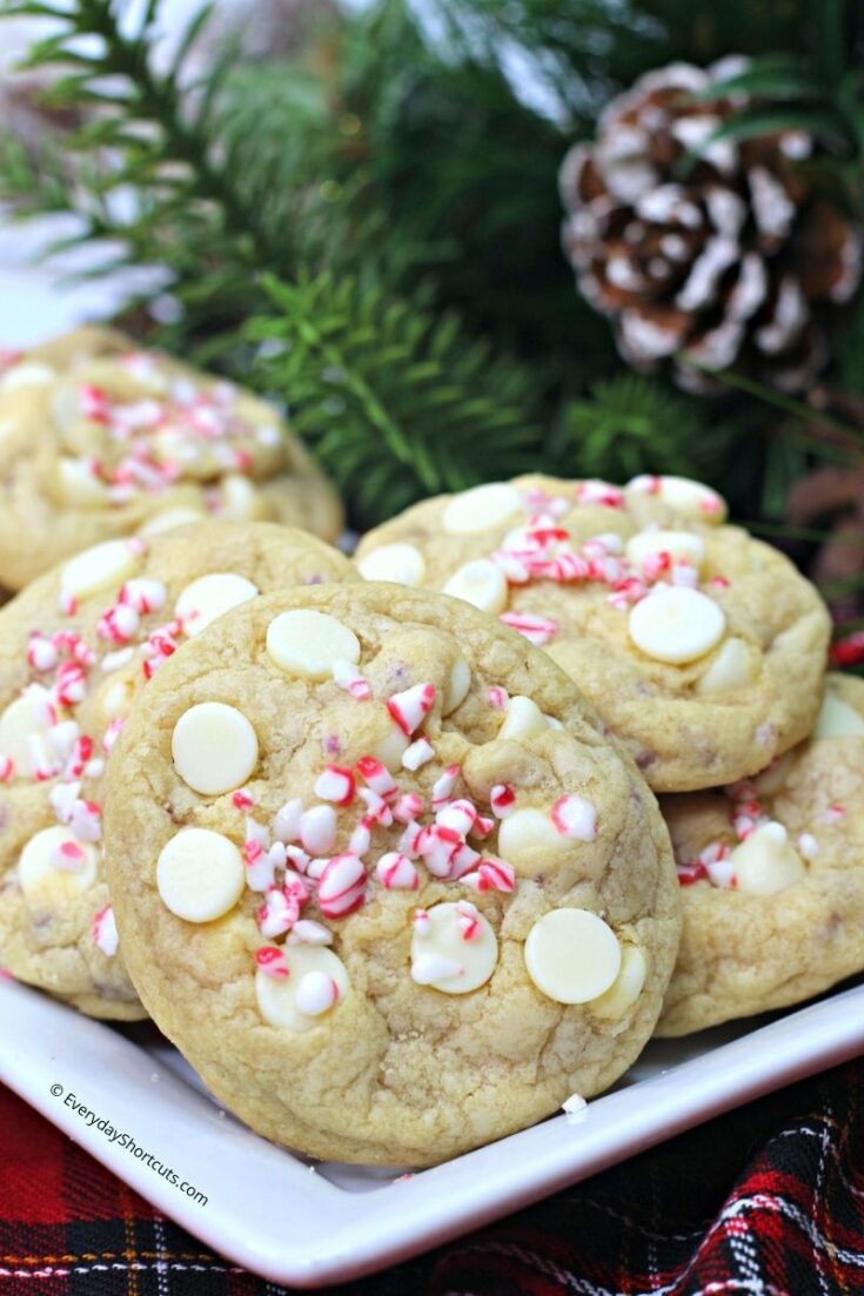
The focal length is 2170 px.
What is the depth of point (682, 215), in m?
0.37
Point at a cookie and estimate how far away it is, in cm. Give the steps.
Location: (388, 875)
Endpoints: (193, 645), (571, 1093)
Apparent span = √((571 − 193)² + (1093 − 645)²) = 586 px
True span ≈ 6.8 cm
Depth = focal length × true span / apparent span = 2170 × 6.8 / 586 = 25.2 cm
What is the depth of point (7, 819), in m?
0.28
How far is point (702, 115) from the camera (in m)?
0.37
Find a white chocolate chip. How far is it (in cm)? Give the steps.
Location: (684, 497)
Endpoints: (634, 478), (725, 512)
Apparent span = √((725 − 634)² + (512 − 478)²) = 97 px
True span ≈ 1.4 cm
Depth = focal length × true span / apparent span = 2170 × 1.4 / 97 = 31.3 cm
